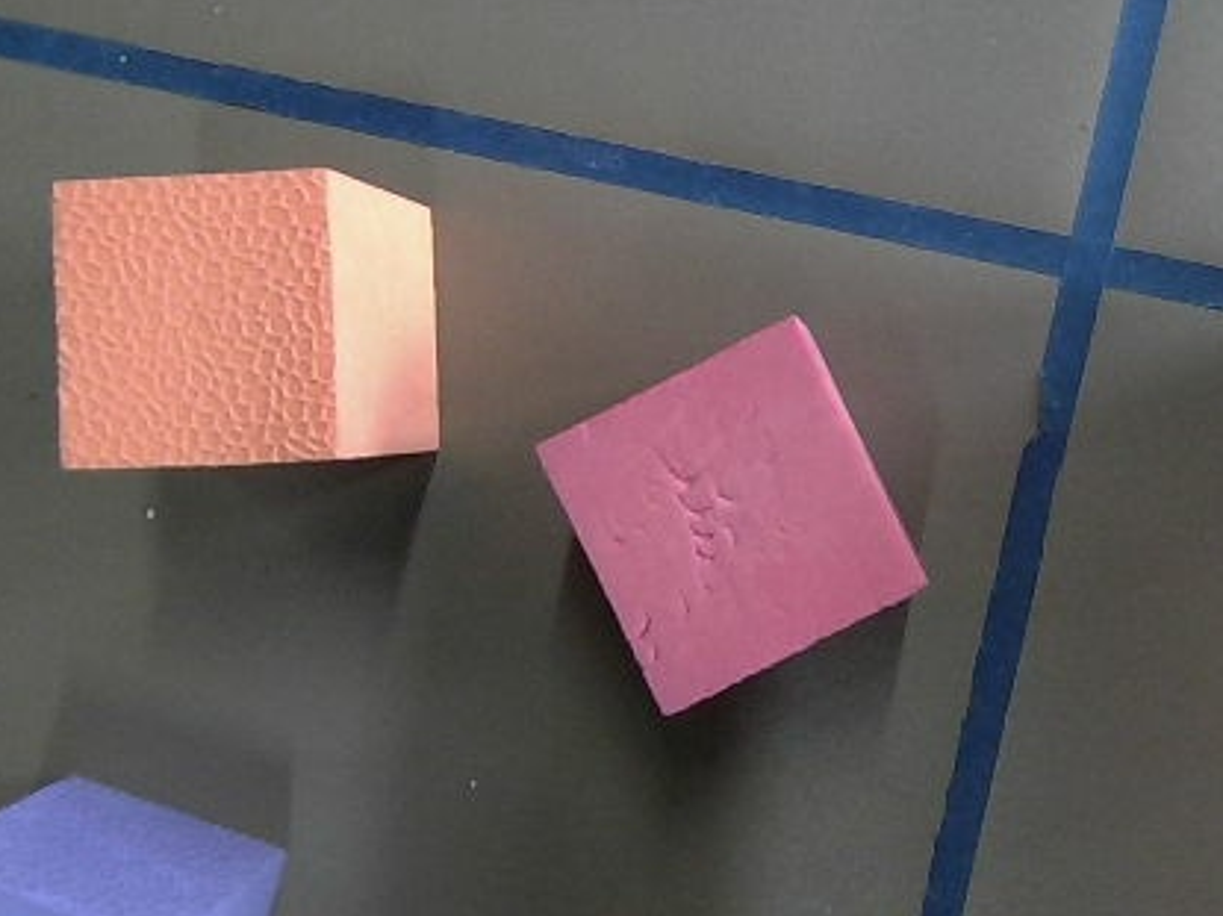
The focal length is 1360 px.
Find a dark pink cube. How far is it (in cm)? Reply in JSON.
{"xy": [732, 516], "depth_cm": 27.4}
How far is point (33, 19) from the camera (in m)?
0.344
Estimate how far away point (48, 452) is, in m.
0.344
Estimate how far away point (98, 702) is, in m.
0.344
